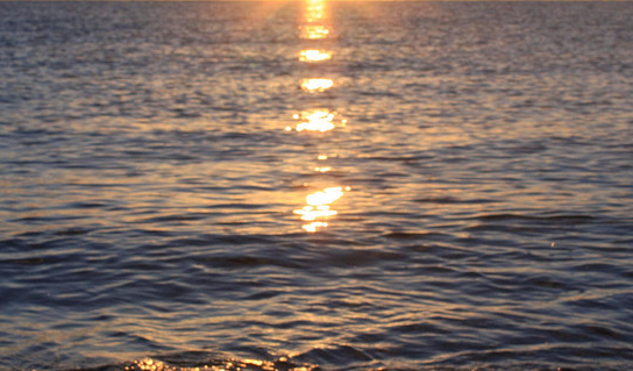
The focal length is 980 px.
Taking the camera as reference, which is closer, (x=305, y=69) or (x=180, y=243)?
(x=180, y=243)

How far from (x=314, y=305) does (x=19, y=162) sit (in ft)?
41.3

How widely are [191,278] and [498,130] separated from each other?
1720 cm

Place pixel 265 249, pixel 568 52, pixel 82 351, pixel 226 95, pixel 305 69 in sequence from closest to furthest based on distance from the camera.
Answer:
pixel 82 351
pixel 265 249
pixel 226 95
pixel 305 69
pixel 568 52

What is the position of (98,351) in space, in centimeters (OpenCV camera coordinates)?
(-229, 175, 1021)

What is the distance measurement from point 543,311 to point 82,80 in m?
37.4

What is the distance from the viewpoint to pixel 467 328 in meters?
11.1

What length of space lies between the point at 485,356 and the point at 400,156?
1424 centimetres

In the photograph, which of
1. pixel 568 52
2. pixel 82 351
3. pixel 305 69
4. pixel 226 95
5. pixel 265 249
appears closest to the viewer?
pixel 82 351

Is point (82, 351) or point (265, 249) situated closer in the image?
point (82, 351)

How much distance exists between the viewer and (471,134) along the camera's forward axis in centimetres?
2797

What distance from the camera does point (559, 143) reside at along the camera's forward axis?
2583 centimetres

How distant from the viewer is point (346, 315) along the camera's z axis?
11576 millimetres

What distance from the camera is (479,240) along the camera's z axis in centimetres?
1525

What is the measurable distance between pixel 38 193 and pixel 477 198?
8.37 m

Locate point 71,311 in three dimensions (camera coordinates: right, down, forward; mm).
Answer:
(-2941, 1512, 11632)

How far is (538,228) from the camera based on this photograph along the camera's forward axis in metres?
16.1

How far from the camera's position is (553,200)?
18.3m

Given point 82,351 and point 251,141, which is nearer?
point 82,351

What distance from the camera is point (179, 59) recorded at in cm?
6273

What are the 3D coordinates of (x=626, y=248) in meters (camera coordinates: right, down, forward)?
(4.50, 0.91, 14.80)

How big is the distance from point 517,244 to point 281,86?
1242 inches

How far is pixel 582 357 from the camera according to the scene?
10286 mm
